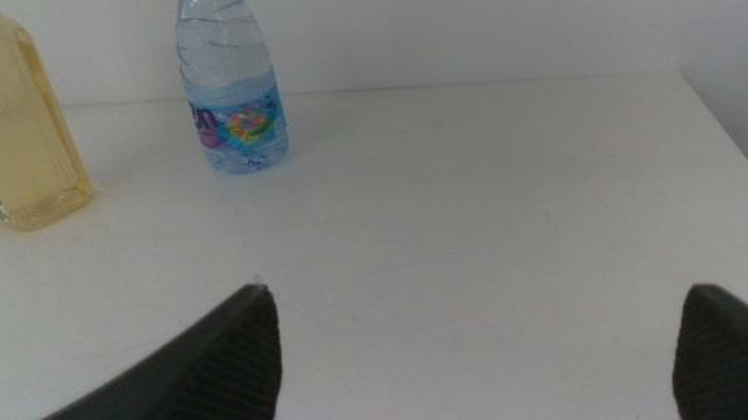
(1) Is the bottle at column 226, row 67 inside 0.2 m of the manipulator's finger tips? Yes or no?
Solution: no
